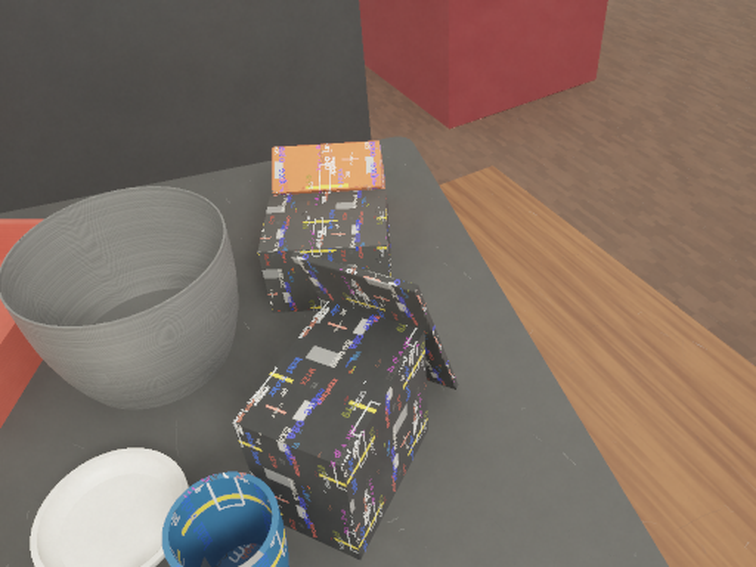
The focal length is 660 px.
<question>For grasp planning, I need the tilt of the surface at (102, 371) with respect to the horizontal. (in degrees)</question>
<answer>84</answer>
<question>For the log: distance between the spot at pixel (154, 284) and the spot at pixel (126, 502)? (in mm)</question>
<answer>181</answer>
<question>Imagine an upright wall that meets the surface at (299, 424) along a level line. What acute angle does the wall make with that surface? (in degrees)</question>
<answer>90</answer>
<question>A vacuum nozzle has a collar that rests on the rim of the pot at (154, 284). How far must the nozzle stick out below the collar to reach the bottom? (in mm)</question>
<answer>85</answer>
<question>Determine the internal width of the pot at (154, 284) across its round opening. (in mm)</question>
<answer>136</answer>
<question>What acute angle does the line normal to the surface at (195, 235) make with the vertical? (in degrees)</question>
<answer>85</answer>
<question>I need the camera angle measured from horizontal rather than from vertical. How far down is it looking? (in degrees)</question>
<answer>42</answer>
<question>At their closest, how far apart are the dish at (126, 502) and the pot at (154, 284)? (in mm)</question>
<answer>33</answer>
